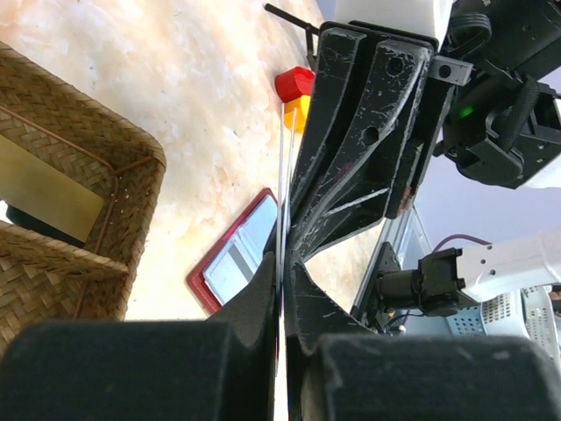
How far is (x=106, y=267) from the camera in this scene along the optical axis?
0.210 m

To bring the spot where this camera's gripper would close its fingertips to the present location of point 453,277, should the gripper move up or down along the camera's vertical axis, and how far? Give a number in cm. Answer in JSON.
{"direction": "down", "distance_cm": 7.5}

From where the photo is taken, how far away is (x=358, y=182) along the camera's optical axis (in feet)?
0.698

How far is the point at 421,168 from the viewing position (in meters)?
0.216

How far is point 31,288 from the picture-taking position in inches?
9.03

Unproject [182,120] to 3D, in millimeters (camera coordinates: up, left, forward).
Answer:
(85, 92, 358)

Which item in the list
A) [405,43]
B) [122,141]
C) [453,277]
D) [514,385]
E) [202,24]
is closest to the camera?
[514,385]

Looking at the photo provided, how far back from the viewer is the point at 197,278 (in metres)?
0.332

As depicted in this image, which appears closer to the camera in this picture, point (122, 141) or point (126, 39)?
point (122, 141)

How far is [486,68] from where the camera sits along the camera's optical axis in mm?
234

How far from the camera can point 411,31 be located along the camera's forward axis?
0.599ft

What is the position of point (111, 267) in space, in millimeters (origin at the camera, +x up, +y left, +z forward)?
(-31, 93, 209)

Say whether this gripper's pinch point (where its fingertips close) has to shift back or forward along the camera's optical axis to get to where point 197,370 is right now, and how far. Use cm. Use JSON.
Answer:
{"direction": "back", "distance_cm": 11.8}

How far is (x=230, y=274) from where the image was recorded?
0.358 m

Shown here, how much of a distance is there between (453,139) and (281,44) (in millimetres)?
333

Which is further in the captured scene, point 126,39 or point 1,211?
point 126,39

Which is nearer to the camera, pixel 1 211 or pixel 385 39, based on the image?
pixel 385 39

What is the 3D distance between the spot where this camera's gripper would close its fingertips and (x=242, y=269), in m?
0.230

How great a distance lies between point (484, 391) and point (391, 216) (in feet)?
0.663

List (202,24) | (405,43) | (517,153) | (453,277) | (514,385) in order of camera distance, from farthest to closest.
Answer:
(453,277), (202,24), (517,153), (405,43), (514,385)

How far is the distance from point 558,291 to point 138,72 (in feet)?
4.206

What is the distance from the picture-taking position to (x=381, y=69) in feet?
0.573

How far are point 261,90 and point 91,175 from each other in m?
0.261

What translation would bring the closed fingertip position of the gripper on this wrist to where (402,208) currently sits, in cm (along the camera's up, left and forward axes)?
(2.1, -7.3, 8.0)

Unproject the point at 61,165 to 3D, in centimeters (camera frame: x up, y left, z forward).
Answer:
(3.1, 14.9, 25.7)

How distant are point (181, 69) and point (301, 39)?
284 mm

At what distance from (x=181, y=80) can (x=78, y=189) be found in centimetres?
15.9
